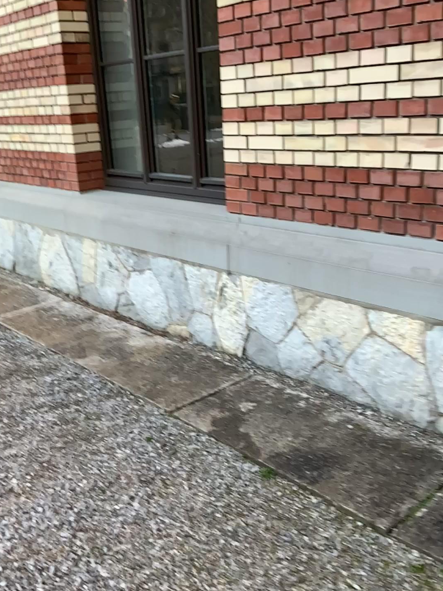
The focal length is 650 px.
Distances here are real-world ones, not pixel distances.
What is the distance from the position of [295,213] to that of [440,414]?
120 cm

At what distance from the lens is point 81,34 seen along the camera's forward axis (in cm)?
471

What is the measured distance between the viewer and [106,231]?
4507mm

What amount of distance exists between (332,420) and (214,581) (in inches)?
44.5

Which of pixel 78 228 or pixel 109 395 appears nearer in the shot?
pixel 109 395

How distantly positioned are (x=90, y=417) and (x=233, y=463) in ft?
2.88

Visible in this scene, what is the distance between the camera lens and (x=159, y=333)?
4.24m

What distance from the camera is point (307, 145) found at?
318cm

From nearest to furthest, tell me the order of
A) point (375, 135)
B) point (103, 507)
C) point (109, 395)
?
point (103, 507)
point (375, 135)
point (109, 395)

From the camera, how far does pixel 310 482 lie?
2.60m

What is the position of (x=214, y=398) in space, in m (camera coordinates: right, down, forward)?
(-0.04, 0.53, 3.35)

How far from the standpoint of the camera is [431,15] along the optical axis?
257 centimetres

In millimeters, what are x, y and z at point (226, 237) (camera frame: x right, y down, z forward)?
(31, -325, 3706)

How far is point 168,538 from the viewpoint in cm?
233

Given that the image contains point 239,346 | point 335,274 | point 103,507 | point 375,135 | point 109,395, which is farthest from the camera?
point 239,346

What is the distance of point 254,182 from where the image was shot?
3.53 m

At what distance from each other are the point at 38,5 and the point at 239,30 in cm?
216

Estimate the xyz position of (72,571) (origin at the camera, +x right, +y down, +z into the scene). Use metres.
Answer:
(-0.51, 0.94, 2.19)

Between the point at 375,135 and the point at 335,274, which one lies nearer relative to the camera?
the point at 375,135

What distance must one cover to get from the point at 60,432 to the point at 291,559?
1395 millimetres

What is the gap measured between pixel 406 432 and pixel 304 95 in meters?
1.61

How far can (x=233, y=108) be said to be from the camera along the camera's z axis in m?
3.45

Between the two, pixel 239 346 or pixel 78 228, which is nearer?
pixel 239 346
